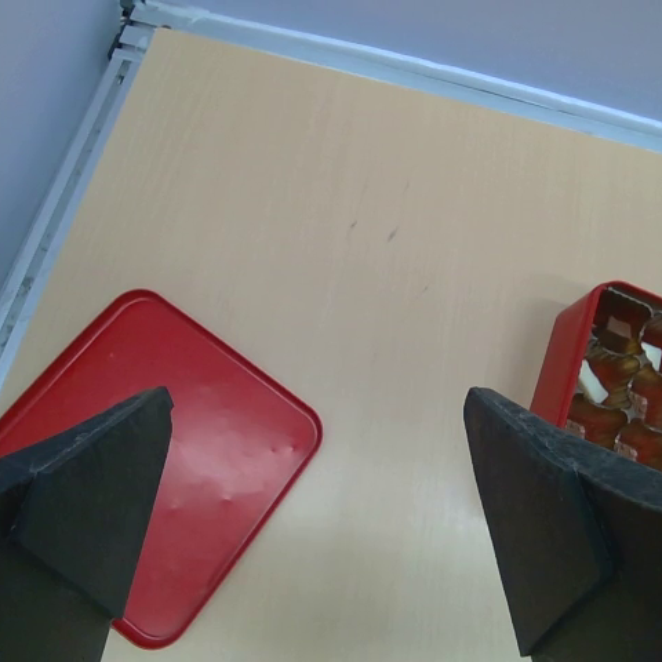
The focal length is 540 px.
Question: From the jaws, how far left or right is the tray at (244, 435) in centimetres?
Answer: left 6 centimetres

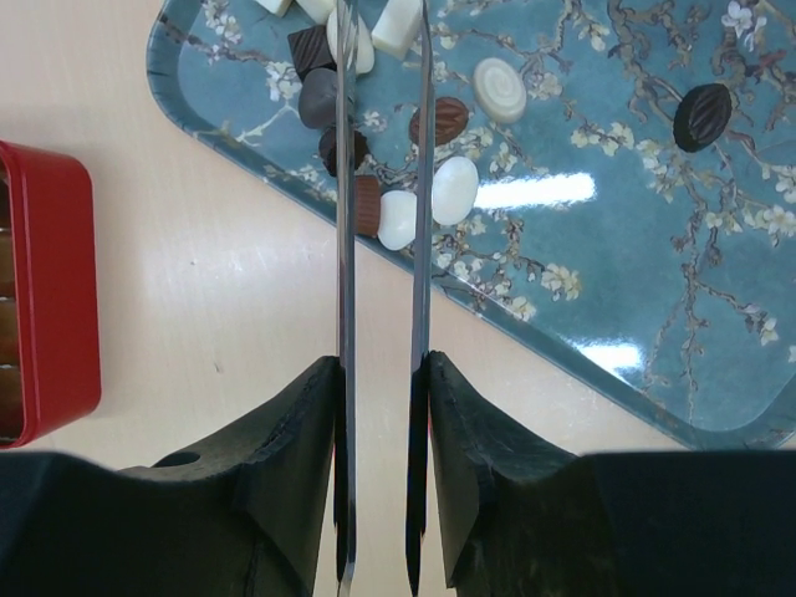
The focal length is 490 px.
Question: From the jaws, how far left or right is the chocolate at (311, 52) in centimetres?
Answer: left 5 centimetres

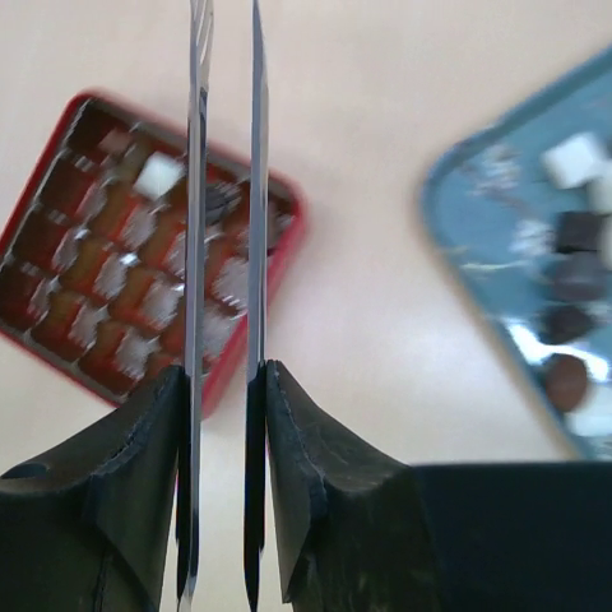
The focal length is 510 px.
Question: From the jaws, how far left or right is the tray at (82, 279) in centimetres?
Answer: left 11 centimetres

